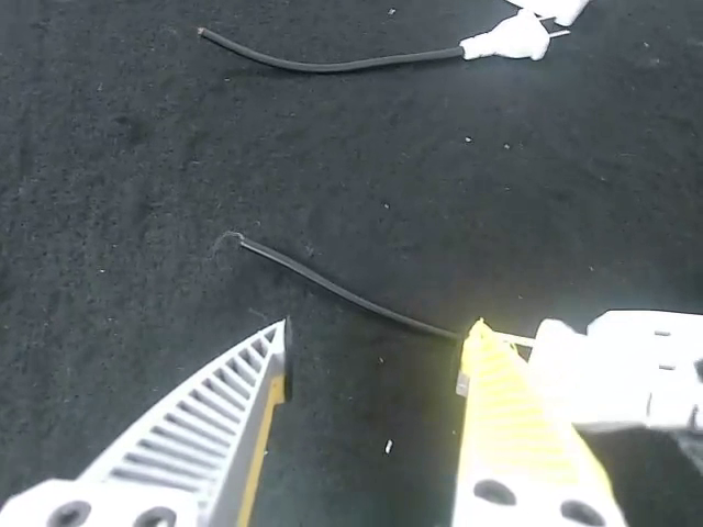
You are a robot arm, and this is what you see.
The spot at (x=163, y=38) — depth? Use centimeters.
24.8
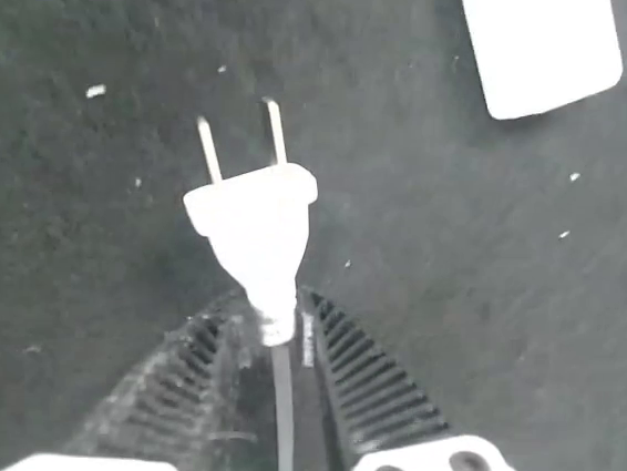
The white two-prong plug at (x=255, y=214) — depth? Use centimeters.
10.9
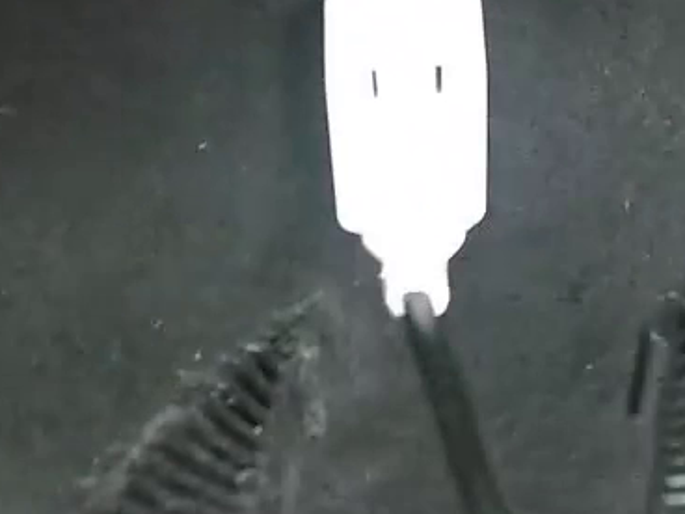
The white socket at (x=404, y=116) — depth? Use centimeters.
15.1
